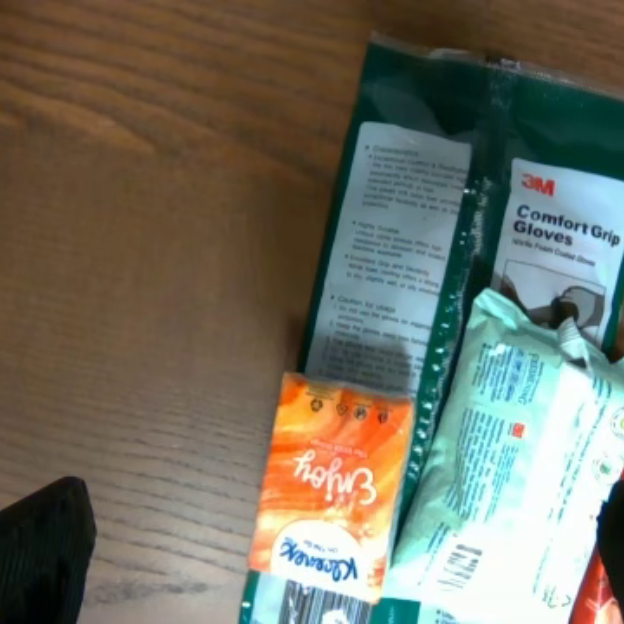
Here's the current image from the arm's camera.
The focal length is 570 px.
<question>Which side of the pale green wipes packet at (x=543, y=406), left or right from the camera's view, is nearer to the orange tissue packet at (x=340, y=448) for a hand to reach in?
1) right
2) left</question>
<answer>2) left</answer>
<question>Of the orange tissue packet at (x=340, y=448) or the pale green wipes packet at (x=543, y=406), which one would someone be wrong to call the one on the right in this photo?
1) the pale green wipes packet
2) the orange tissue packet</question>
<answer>2) the orange tissue packet</answer>
